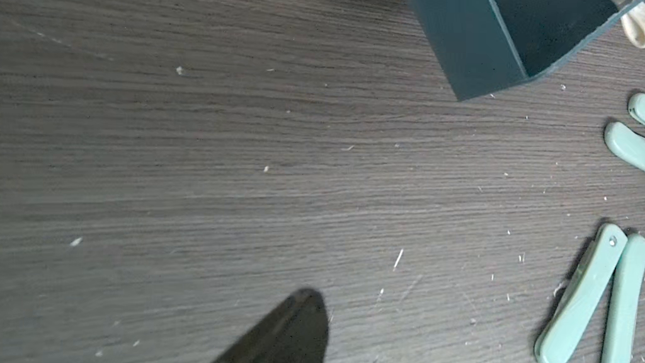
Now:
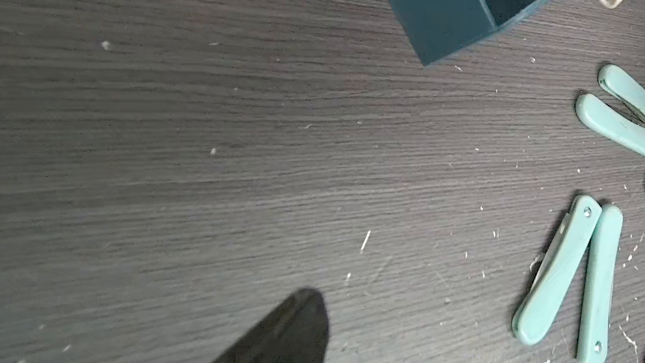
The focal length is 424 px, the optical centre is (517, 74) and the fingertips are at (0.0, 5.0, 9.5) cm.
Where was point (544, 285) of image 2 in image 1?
[568, 311]
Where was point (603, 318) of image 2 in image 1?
[626, 349]
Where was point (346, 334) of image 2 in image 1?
[377, 347]
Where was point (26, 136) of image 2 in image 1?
[111, 151]
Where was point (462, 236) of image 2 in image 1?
[488, 258]
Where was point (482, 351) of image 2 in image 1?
out of view
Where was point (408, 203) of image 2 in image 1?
[439, 225]
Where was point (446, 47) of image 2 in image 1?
[478, 91]
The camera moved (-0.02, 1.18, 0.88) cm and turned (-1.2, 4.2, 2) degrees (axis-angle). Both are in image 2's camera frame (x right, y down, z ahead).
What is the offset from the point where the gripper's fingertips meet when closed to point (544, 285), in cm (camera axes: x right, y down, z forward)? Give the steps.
Same point in image 1: (568, 311)
Lens distortion: small, but non-square pixels can throw off triangulation
Estimated depth ≈ 26.5 cm
Right of the camera ≈ 1.7 cm
Down from the camera ≈ 12.4 cm
From the fingertips = (right, down, depth) - fingertips = (1.7, 12.4, 26.5) - (0.0, 5.0, 9.5) = (1.7, 7.4, 17.0) cm
Between the fingers? no
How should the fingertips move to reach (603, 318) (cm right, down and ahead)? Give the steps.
Same point in image 1: (626, 349)
Lens distortion: small, but non-square pixels can throw off triangulation
Estimated depth ≈ 28.5 cm
Right of the camera ≈ 5.8 cm
Down from the camera ≈ 15.4 cm
From the fingertips = (right, down, depth) - fingertips = (5.8, 15.4, 28.5) - (0.0, 5.0, 9.5) = (5.8, 10.4, 19.0) cm
Between the fingers? no
